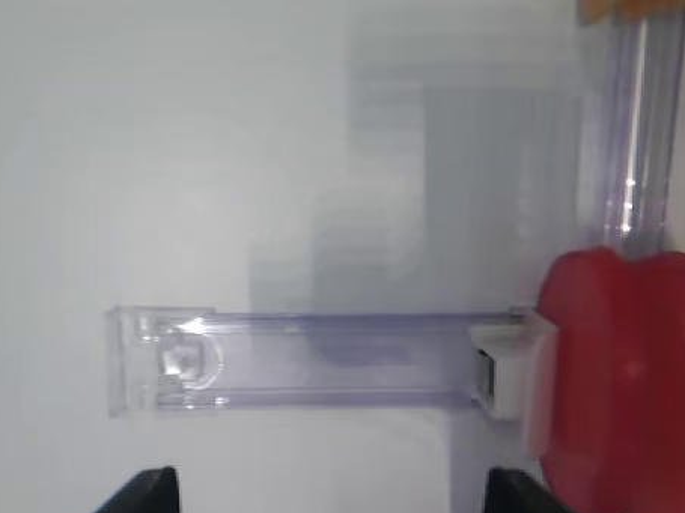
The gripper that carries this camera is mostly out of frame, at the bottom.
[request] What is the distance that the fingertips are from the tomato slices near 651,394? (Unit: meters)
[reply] 0.10
